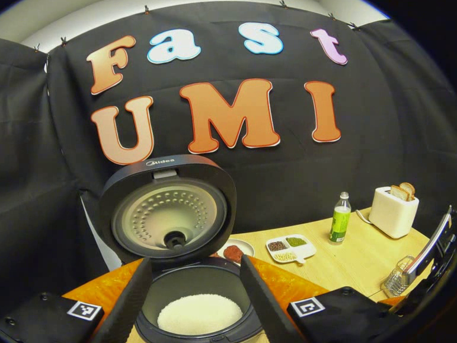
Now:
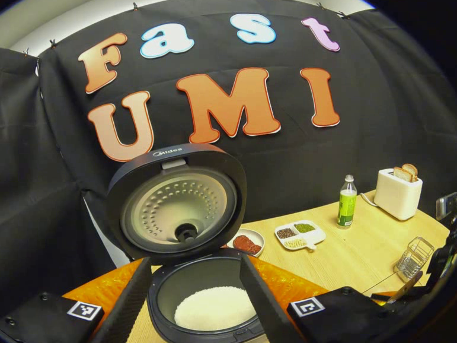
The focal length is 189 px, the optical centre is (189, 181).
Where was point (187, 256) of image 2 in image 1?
[175, 262]
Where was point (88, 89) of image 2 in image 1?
[93, 90]
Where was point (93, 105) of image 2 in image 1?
[97, 107]
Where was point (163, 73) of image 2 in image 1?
[168, 79]
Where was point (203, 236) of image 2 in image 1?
[191, 244]
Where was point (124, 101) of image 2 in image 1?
[128, 105]
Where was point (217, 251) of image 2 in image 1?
[205, 260]
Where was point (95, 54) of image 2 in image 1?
[103, 55]
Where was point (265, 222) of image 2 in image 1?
[257, 234]
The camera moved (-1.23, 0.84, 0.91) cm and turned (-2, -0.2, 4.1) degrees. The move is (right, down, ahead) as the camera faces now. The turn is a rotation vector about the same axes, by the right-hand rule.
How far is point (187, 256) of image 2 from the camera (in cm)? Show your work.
In image 1: (175, 262)
Lens distortion: too large to triangulate
Estimated depth ~ 37.2 cm
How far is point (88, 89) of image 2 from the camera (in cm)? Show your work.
In image 1: (93, 90)
Lens distortion: too large to triangulate
Estimated depth ~ 73.8 cm
